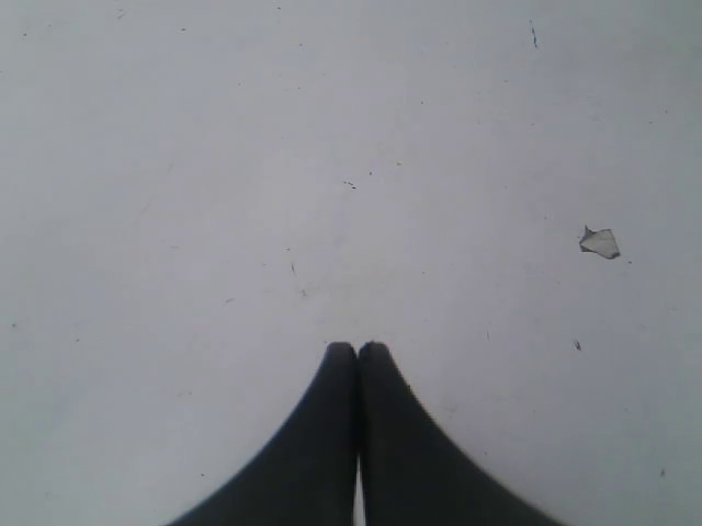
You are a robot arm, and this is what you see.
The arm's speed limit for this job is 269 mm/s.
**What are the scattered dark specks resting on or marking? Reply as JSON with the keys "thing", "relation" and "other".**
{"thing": "dark specks", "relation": "on", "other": "pale grey surface"}

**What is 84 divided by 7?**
It's 12.

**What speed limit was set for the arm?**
269 mm/s

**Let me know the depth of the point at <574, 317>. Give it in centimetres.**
around 25.3 cm

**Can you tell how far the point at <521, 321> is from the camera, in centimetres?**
around 25.0 cm

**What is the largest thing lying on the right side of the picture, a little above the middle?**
It is a small, irregular greyish scrap or chip with dark edges.

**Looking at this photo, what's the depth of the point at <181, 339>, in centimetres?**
around 23.3 cm

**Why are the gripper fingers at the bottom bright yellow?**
They aren't; they're black.

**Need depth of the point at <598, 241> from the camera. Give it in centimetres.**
around 28.5 cm

